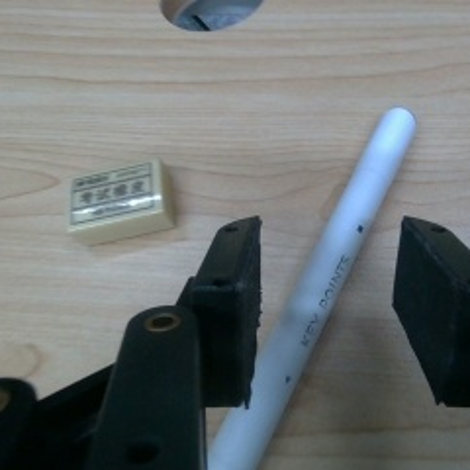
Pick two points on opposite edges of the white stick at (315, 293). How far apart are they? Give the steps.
Actual size ≈ 1.1 cm
Endpoints: (298, 284), (333, 302)
Apparent size = √((333 − 298)² + (302 − 284)²) = 39 px
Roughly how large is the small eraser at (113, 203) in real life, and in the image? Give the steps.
Actual size ≈ 3.3 cm
Endpoints: (69, 213), (171, 192)
Apparent size = √((171 − 69)² + (213 − 192)²) = 104 px
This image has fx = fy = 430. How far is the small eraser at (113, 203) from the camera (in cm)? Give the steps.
Depth = focal length × actual size ÷ apparent size = 430 × 3.3 ÷ 104 = 13.6 cm
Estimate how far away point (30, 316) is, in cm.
13.7
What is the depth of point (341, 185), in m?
0.146
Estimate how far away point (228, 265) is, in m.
0.079
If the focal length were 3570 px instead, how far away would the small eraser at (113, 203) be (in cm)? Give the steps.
Depth = focal length × actual size ÷ apparent size = 3570 × 3.3 ÷ 104 = 113.3 cm
